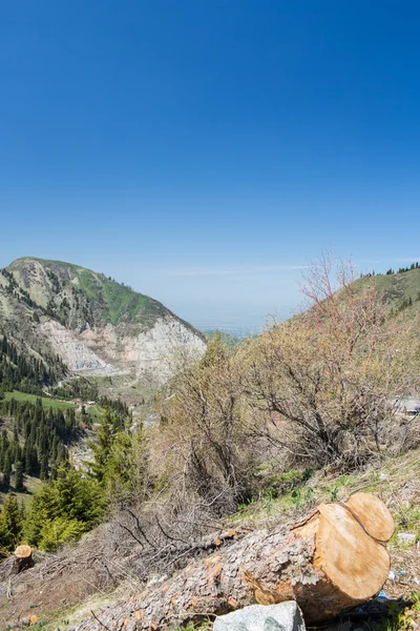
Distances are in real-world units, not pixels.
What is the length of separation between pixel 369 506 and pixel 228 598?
213cm

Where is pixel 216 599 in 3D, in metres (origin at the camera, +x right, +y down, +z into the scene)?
(0.09, 3.63, 4.47)

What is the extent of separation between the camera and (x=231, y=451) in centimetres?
1307

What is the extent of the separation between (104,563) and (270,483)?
6148 mm

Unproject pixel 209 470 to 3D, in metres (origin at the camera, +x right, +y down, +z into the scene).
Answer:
(-0.02, 5.99, 13.52)

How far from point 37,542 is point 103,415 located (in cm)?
1238

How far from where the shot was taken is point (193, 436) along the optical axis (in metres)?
13.6

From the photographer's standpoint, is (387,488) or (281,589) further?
(387,488)

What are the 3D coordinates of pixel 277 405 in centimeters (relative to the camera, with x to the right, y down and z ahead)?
(229, 303, 1180)

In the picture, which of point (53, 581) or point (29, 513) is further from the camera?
point (29, 513)

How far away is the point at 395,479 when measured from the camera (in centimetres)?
773

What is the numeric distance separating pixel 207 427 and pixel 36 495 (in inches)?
737

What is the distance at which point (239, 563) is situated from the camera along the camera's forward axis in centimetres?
430

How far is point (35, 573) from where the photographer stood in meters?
12.8

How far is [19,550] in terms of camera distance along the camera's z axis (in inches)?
583

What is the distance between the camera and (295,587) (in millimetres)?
3604

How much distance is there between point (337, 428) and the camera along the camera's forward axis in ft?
37.4

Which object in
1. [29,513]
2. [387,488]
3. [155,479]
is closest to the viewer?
[387,488]

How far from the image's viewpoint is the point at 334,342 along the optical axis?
12.4 m

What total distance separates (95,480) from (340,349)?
24704 mm

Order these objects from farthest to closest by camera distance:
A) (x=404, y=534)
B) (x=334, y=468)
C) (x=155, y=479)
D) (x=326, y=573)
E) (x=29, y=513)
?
1. (x=29, y=513)
2. (x=155, y=479)
3. (x=334, y=468)
4. (x=404, y=534)
5. (x=326, y=573)

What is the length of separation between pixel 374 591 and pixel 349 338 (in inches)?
507

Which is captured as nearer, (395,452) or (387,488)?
(387,488)
